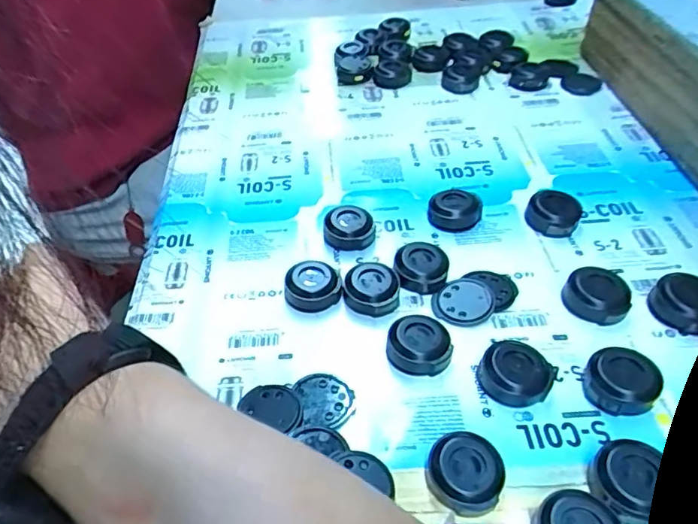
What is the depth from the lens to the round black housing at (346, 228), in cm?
32.9
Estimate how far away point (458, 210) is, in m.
0.33
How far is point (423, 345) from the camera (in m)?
0.26
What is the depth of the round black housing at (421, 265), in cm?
30.2
